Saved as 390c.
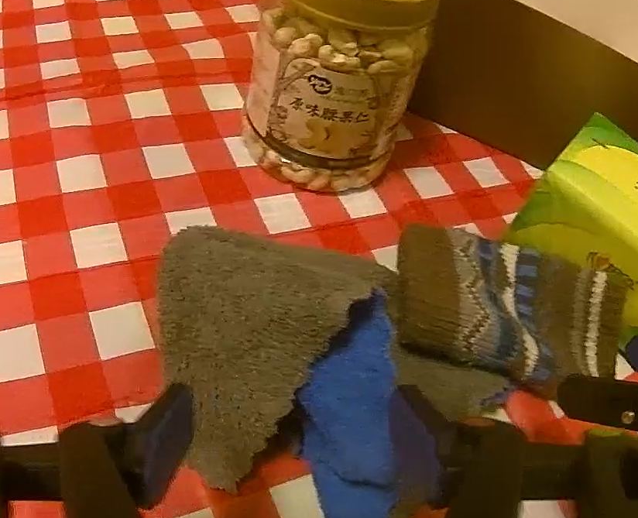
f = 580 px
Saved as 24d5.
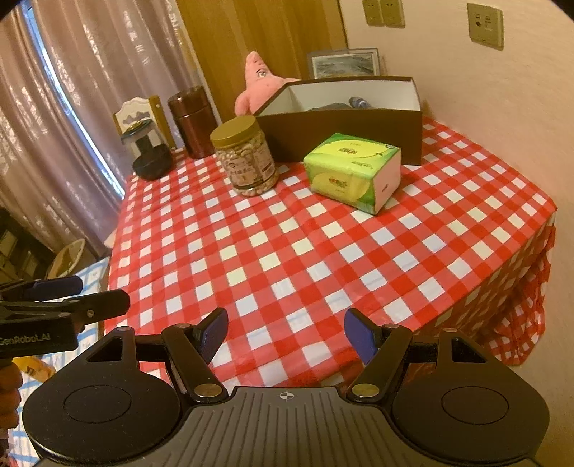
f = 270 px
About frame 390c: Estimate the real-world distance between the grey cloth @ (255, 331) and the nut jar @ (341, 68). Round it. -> 0.15 meters
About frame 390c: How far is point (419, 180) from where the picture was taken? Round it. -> 0.38 meters
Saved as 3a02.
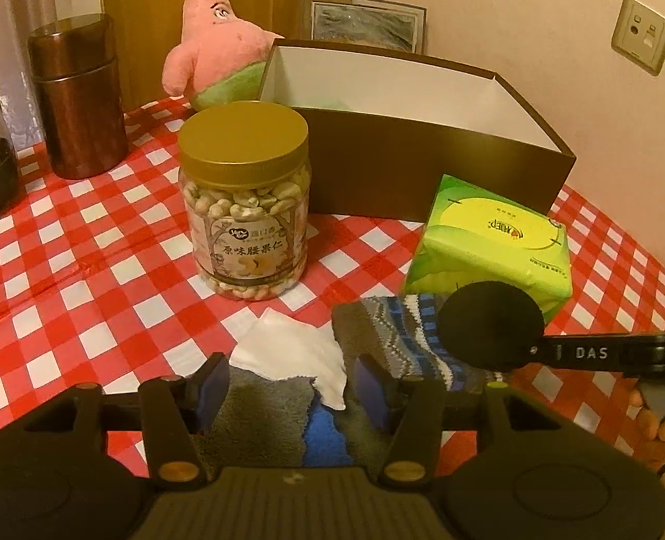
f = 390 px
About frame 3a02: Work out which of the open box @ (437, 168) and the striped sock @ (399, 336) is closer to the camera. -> The striped sock
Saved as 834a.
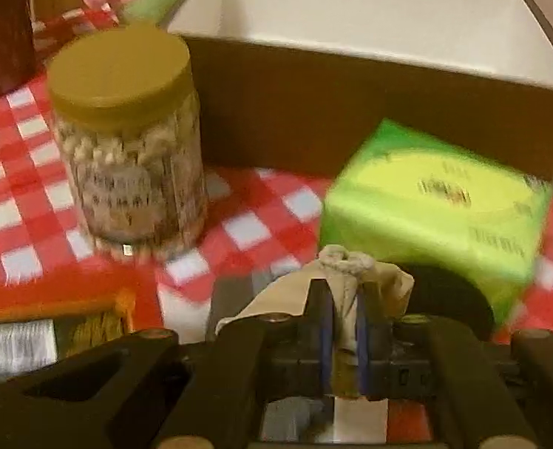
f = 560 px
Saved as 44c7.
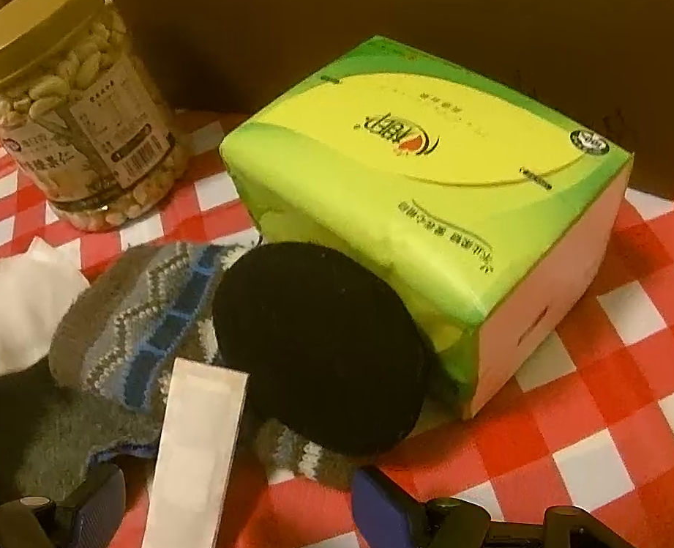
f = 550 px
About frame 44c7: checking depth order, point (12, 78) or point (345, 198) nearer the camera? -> Point (345, 198)
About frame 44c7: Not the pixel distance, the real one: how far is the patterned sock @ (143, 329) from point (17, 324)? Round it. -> 0.06 meters
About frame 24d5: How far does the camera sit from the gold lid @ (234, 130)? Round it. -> 0.44 meters
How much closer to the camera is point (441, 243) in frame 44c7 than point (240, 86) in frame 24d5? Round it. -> 0.58 meters
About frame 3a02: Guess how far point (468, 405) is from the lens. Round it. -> 0.09 meters
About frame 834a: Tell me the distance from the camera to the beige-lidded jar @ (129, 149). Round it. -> 0.32 meters
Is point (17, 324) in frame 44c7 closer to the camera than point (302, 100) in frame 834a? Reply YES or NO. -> YES
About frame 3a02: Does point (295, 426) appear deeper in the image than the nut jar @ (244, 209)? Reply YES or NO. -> NO
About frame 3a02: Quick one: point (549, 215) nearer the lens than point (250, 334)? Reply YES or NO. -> NO
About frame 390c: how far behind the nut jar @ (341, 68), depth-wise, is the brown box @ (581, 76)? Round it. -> 0.07 meters
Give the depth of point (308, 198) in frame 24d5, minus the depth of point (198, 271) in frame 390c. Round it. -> 0.27 meters
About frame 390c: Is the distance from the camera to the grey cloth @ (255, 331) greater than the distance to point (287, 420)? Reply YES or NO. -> NO
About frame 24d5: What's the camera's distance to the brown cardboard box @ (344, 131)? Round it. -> 0.47 meters
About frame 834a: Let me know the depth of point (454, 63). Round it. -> 0.62 meters
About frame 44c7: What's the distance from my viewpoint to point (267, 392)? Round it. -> 0.19 meters
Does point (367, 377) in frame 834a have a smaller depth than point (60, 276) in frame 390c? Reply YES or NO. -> YES
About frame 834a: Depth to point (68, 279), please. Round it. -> 0.25 meters
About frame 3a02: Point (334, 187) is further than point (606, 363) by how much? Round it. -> 0.20 meters
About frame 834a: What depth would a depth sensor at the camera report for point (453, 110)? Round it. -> 0.39 meters
